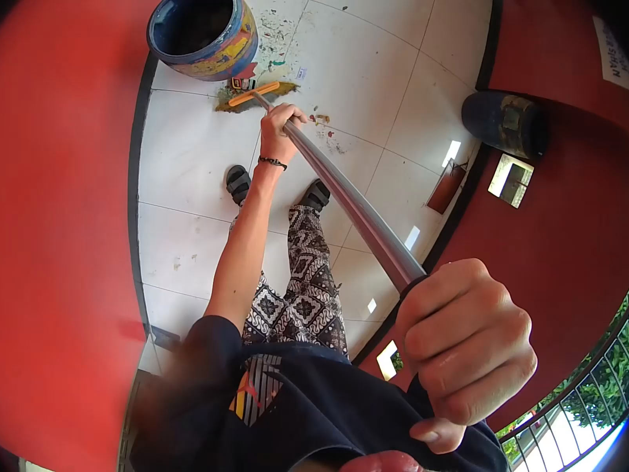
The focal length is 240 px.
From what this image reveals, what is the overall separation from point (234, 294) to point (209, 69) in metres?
0.624

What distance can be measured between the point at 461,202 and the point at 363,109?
0.870 meters

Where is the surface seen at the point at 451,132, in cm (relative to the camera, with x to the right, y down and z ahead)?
(81.5, -60.7, 116.1)

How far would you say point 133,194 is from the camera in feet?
3.282

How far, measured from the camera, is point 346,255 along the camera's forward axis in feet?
4.618

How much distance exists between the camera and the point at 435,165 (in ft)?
4.080

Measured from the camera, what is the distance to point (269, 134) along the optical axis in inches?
14.95

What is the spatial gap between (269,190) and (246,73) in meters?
0.802

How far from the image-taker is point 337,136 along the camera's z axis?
3.555 ft

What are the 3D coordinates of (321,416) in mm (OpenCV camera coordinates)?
(9, 171, 181)

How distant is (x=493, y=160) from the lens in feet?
3.616

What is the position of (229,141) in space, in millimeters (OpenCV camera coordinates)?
(-385, -431, 992)

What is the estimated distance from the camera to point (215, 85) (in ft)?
2.778

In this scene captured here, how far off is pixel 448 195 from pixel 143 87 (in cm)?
178.2

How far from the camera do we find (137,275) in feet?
3.963

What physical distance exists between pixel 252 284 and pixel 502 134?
1.222 metres

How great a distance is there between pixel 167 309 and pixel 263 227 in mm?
1517

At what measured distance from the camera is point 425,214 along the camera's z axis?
1385mm
